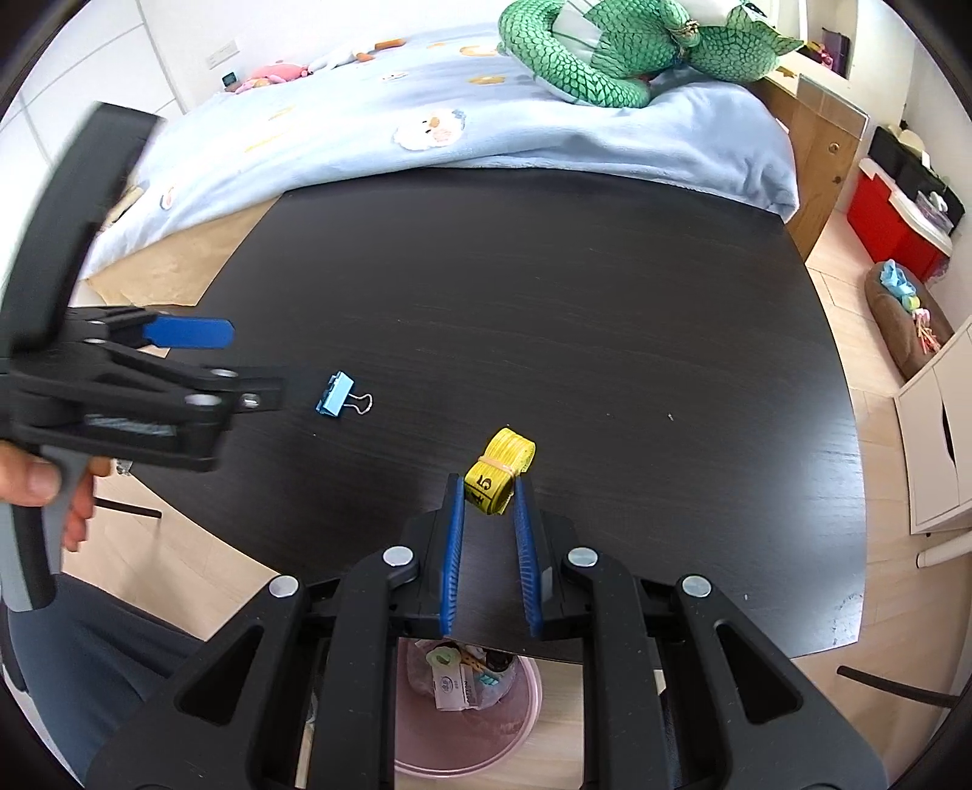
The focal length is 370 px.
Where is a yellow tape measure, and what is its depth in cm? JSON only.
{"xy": [500, 471], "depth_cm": 12.0}
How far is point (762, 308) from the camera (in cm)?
21.4
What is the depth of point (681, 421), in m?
0.184
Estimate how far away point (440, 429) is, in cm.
20.0
